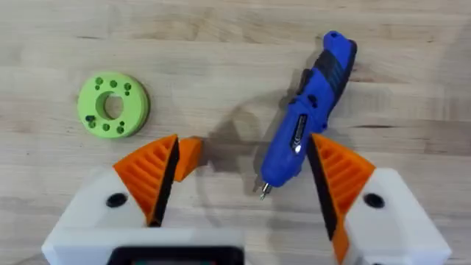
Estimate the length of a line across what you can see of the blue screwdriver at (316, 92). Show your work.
Physical span: about 19.9 cm
Opposite edges: (274, 186), (343, 36)
Span in pixels = sqrt((343 - 274)^2 + (186 - 36)^2) = 165 px
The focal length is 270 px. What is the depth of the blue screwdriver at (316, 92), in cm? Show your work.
Depth = focal length * physical span / span in pixels = 270 * 19.9 / 165 = 32.6 cm
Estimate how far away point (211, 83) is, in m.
0.36
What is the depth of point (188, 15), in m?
0.36
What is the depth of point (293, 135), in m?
0.32
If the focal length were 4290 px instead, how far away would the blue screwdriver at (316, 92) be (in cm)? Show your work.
Depth = focal length * physical span / span in pixels = 4290 * 19.9 / 165 = 517.4 cm
